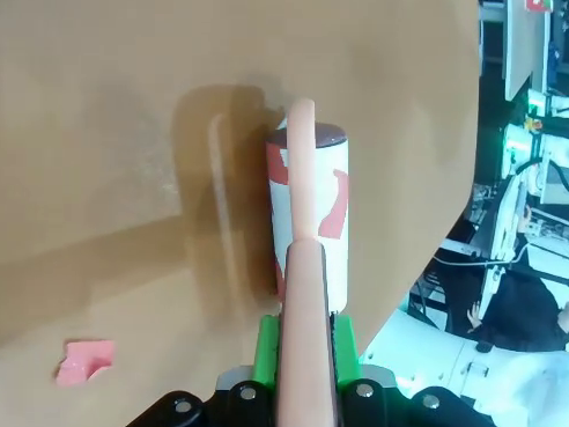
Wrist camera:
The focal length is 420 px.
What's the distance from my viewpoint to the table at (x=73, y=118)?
~0.131 m.

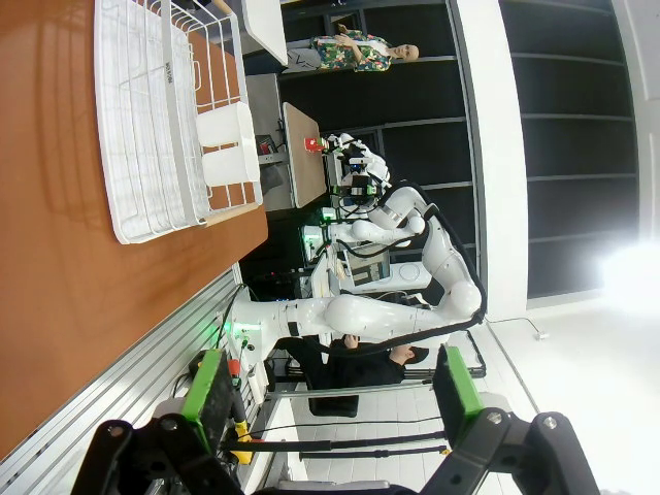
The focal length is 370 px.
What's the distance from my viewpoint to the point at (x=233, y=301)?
~1.080 m.

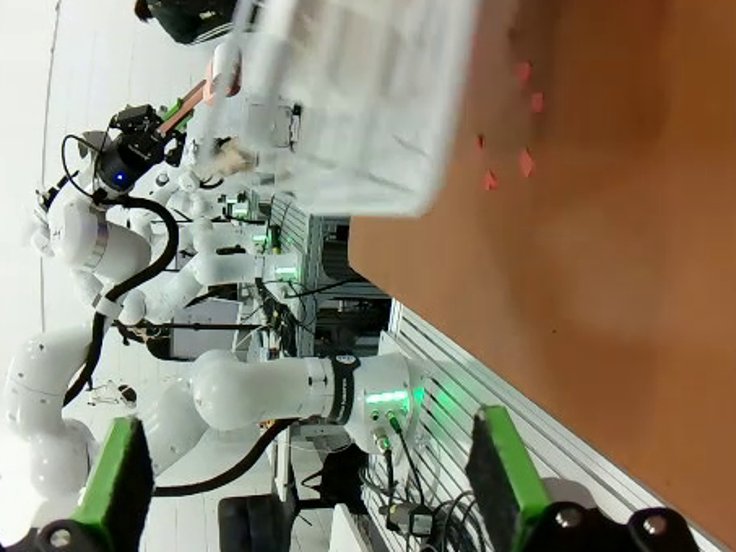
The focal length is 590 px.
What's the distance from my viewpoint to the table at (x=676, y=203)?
~0.410 m.

